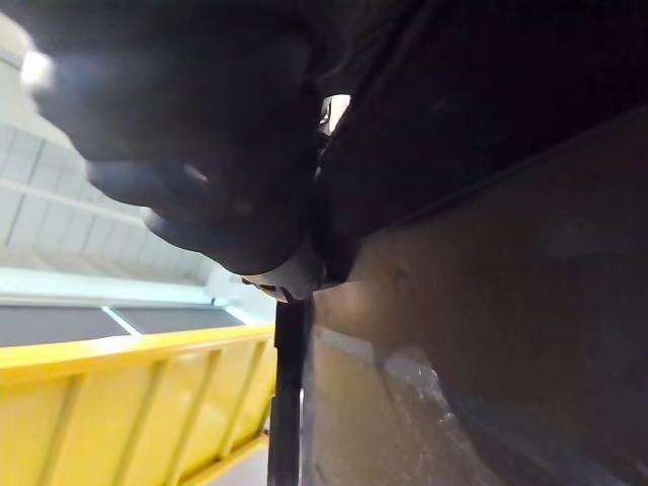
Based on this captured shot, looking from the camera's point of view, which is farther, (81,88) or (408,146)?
(408,146)

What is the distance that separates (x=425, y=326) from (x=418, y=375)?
1.2 centimetres

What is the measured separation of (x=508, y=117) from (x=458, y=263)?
0.027m

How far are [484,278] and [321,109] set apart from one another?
1.85 inches

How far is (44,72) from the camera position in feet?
0.158

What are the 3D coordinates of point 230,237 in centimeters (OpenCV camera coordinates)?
(-2.1, -0.4, 7.5)

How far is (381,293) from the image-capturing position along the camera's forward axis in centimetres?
9.1

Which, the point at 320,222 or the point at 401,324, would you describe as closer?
the point at 401,324

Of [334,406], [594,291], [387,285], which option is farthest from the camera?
[334,406]

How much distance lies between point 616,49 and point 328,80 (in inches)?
1.70

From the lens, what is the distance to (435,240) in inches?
2.63

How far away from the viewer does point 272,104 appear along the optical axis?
5.6 centimetres

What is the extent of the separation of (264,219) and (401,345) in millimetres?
48

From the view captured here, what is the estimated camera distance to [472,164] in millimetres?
56

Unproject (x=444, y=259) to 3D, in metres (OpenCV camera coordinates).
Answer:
(0.027, 0.001, 0.065)

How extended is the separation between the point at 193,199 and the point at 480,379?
0.065 meters

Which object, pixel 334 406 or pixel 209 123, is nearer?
pixel 209 123

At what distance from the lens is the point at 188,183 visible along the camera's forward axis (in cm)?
6.1

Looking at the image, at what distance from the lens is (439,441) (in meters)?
0.066

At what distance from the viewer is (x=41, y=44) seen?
47mm

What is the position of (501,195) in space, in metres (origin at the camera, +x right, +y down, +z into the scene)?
(0.031, -0.010, 0.052)

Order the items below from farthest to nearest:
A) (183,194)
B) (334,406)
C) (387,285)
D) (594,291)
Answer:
1. (334,406)
2. (387,285)
3. (183,194)
4. (594,291)

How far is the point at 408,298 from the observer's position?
0.253 ft
